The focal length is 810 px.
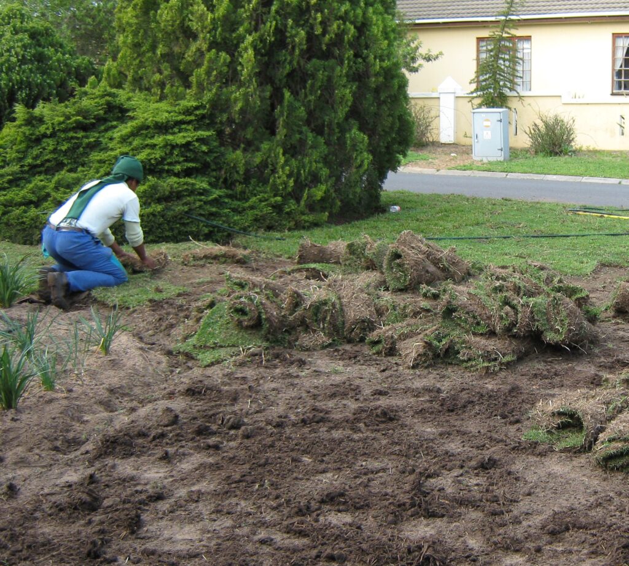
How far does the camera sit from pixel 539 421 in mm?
4672

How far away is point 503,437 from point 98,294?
4.26 meters

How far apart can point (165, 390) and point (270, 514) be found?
179cm

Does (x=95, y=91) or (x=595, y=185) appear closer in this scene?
(x=95, y=91)

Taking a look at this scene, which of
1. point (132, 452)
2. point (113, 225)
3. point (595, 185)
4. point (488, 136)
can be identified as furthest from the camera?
point (488, 136)

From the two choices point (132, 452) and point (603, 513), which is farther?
point (132, 452)

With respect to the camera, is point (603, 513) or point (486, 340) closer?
point (603, 513)

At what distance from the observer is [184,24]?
34.6 ft

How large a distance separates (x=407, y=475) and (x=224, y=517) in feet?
3.19

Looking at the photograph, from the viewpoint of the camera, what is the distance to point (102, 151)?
1016 cm

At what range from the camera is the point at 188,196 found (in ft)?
32.1

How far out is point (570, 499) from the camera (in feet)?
12.7

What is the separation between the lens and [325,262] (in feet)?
26.5

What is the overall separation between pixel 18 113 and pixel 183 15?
2458 millimetres

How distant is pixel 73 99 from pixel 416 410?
24.3 ft

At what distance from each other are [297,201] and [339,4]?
2599 mm

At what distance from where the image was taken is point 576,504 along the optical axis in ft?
12.5

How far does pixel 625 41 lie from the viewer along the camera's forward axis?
23.3 m

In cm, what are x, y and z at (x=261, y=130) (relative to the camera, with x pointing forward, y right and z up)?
(1060, -69, 199)

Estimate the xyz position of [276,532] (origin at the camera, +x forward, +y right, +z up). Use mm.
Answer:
(3660, -174, -1127)

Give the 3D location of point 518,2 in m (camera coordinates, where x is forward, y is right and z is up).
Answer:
(24.00, 6.05, 8.30)

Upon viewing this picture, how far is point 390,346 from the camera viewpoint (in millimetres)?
6000

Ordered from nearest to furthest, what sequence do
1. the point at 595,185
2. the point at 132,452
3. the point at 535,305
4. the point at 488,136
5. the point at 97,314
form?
the point at 132,452 → the point at 535,305 → the point at 97,314 → the point at 595,185 → the point at 488,136
